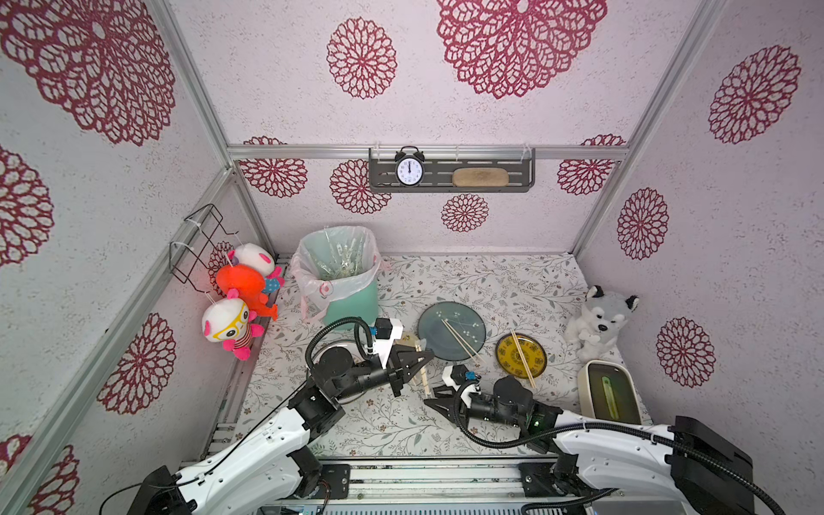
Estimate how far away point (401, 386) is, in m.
0.60
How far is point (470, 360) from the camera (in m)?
0.94
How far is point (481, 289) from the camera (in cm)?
113.5
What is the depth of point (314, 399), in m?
0.58
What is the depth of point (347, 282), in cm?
81.6
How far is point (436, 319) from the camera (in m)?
1.05
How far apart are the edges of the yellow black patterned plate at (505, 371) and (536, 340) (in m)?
0.14
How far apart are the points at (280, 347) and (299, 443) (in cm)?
50.5
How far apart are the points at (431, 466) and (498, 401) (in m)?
0.31
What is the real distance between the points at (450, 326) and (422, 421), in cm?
30.1
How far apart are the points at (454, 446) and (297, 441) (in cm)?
43.7
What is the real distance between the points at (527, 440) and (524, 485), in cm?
22.1
